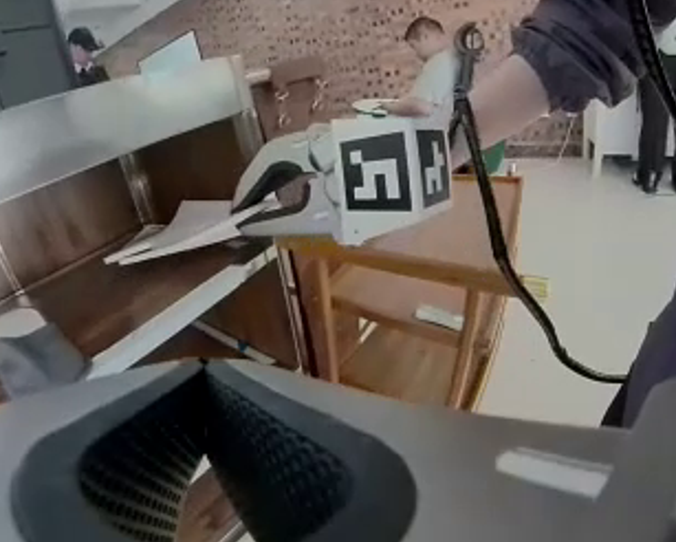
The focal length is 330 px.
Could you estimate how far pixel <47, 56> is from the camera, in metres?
0.568
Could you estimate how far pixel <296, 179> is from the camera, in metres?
0.307
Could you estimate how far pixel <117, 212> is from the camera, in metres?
0.647
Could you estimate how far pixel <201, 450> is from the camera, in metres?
0.107
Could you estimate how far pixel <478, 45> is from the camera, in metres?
1.674
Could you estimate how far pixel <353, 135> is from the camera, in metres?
0.228
